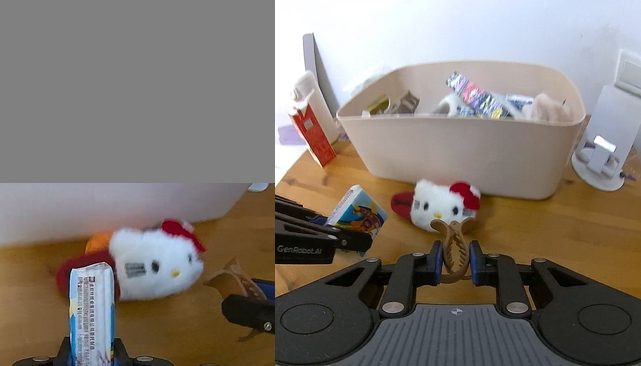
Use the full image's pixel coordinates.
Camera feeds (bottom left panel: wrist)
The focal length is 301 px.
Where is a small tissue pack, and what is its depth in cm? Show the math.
Position in the image: (93, 328)
Opposite edges: (70, 336), (113, 335)
Apparent size = √((113 - 70)² + (336 - 335)²) = 43 px
Real size ≈ 1.8 cm
Depth = focal length · real size / apparent size = 301 · 1.8 / 43 = 12.6 cm
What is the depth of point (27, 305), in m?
0.200
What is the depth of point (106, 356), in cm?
11.8
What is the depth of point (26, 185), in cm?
15.7
